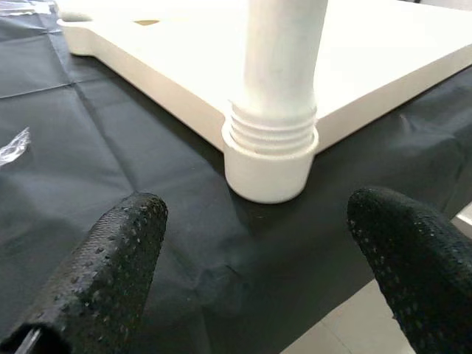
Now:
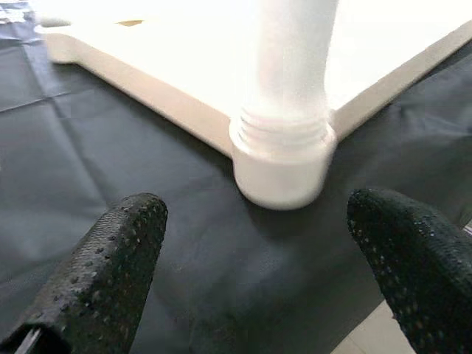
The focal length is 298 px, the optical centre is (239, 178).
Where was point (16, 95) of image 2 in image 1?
[43, 79]
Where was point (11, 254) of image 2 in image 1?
[45, 211]
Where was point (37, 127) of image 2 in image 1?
[63, 109]
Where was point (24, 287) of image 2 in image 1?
[57, 237]
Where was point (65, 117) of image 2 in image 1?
[88, 101]
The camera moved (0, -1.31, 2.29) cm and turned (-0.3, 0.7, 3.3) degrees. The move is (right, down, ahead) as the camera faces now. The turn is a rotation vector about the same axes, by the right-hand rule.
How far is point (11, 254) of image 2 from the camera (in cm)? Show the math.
In image 1: (45, 211)
Lens distortion: small
Without the rotation = (45, 211) rotated by (0.3, -0.7, -3.3) degrees = (42, 221)
Disparity in y = 221 − 254 = -33 px
Pixels from centre = 221 − 178 = 43 px
Depth = (focal length × move down − pixels from centre × move ahead) ÷ disparity = (298 × (-1.31) − 43 × 2.29) ÷ (-33) = (-390.38 − 98.47) ÷ (-33) = -488.85 ÷ (-33) = 14.8 cm
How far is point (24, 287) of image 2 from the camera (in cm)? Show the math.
In image 1: (57, 237)
Lens distortion: small
Without the rotation = (57, 237) rotated by (0.3, -0.7, -3.3) degrees = (56, 246)
Disparity in y = 246 − 287 = -41 px
Pixels from centre = 246 − 178 = 68 px
Depth = (focal length × move down − pixels from centre × move ahead) ÷ disparity = (298 × (-1.31) − 68 × 2.29) ÷ (-41) = (-390.38 − 155.72) ÷ (-41) = -546.1 ÷ (-41) = 13.3 cm
